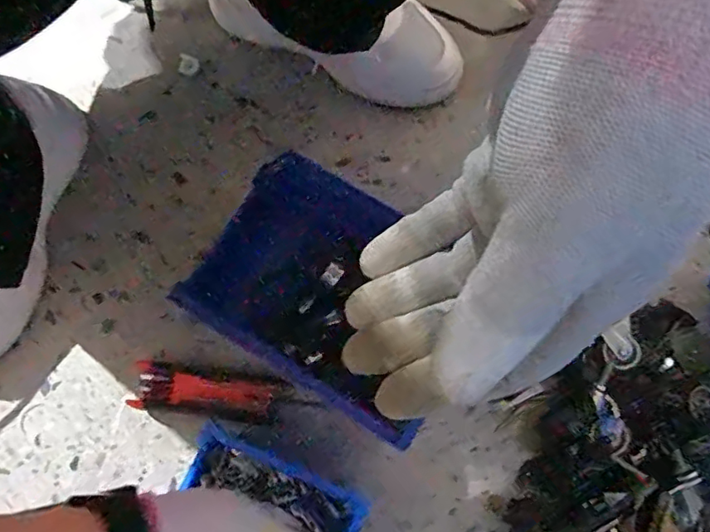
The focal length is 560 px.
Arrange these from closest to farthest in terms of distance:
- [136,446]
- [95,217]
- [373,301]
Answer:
[373,301] < [136,446] < [95,217]

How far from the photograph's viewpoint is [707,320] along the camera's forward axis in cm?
43.9

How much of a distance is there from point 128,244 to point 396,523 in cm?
33.7

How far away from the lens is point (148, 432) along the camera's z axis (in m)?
0.47

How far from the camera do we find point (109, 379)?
0.48 metres

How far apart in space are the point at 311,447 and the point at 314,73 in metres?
0.35

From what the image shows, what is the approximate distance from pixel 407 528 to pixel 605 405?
183mm

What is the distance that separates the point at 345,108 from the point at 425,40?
99 mm

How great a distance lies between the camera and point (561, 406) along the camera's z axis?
0.45 m

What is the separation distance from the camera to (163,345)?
496 mm

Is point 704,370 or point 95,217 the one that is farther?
point 95,217

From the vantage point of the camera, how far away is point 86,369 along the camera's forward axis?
19.23 inches

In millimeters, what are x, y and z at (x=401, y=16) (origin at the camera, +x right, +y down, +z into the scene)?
(42, -226, 507)

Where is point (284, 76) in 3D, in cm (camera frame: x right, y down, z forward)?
(-7.1, -19.1, 56.5)

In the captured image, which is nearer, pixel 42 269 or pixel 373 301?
pixel 373 301

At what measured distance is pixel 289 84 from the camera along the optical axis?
563 mm

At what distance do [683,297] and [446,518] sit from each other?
25.9cm

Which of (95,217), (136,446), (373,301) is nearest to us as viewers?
(373,301)

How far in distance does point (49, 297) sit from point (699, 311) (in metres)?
0.55

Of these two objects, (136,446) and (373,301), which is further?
(136,446)

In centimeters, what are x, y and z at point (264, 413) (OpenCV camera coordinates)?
(-7.4, 12.1, 45.9)

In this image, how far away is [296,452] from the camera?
44.4cm

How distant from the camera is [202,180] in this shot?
544 mm
